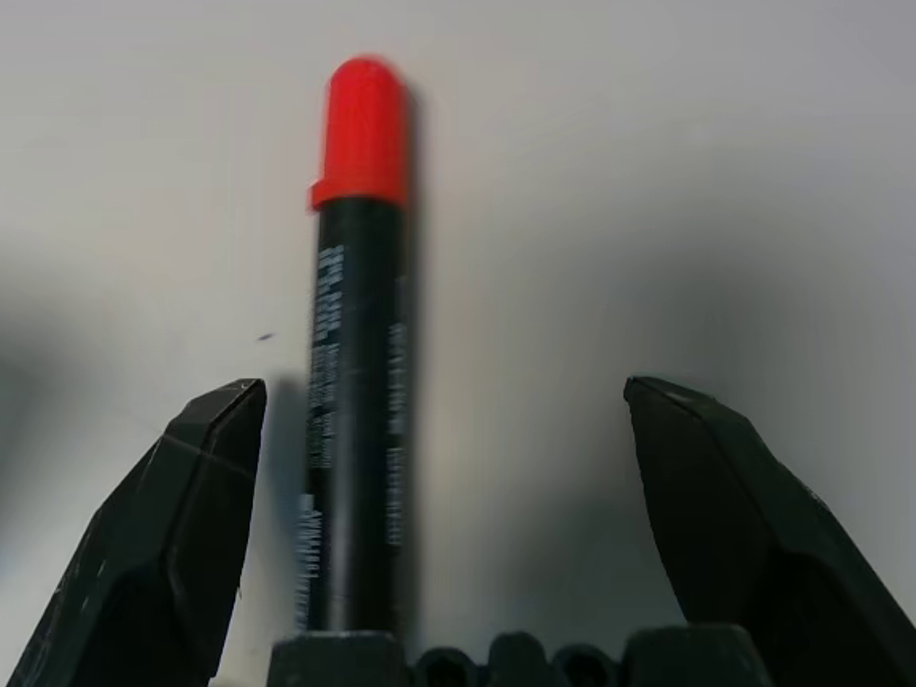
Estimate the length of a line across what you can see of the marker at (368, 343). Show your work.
Real size ~ 1.7 cm
Edges: (312, 342), (404, 345)
Size in the image = sqrt((404 - 312)**2 + (345 - 342)**2) = 92 px
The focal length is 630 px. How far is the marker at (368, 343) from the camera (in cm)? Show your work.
Depth = focal length * real size / size in the image = 630 * 1.7 / 92 = 11.6 cm
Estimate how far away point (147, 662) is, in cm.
7.7
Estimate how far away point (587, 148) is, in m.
0.13
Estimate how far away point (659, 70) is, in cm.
13.5
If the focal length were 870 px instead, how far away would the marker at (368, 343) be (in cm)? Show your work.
Depth = focal length * real size / size in the image = 870 * 1.7 / 92 = 16.1 cm
